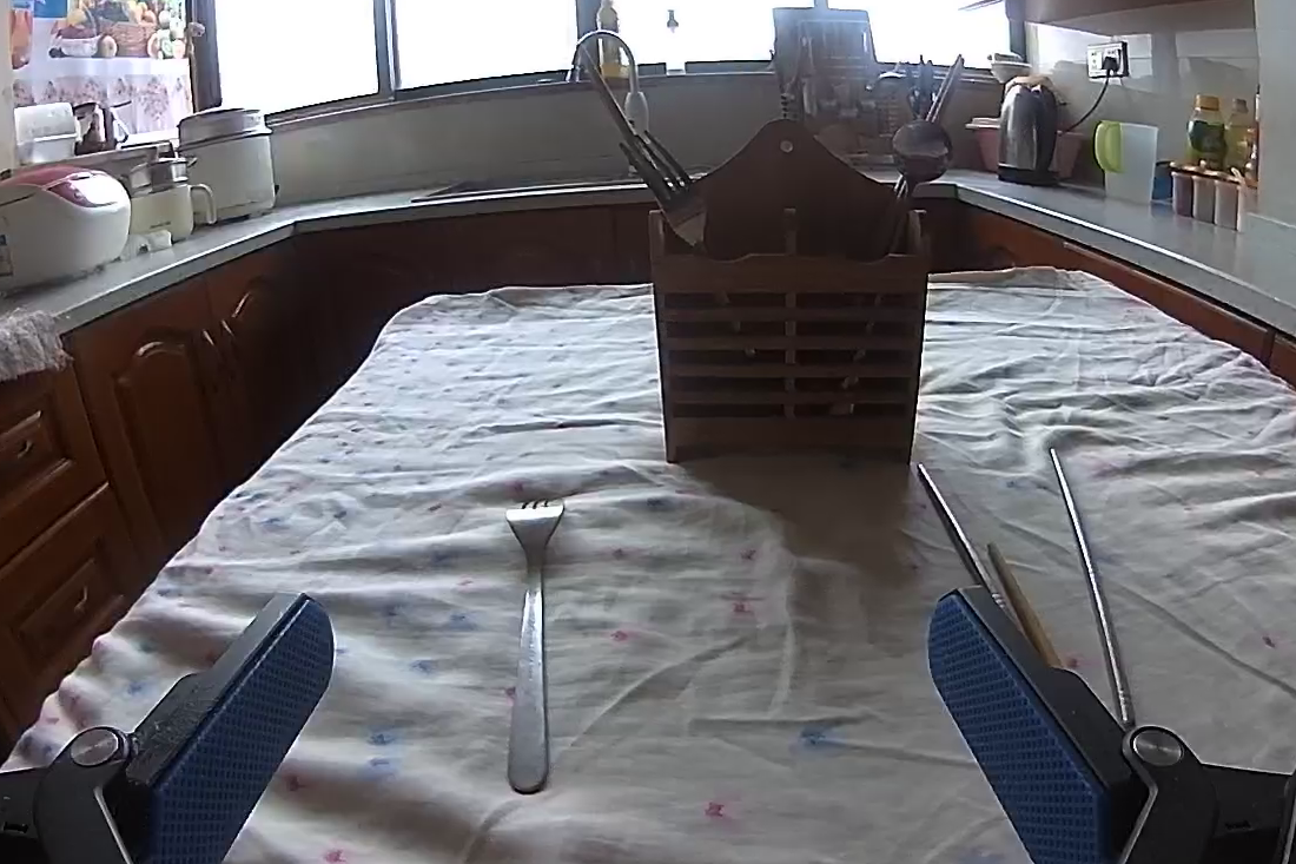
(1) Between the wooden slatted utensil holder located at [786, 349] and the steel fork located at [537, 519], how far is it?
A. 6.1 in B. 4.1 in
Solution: A
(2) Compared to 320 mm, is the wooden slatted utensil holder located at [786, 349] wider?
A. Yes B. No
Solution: B
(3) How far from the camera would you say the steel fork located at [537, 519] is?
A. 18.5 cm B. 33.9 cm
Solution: B
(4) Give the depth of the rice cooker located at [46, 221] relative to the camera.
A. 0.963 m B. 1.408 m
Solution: A
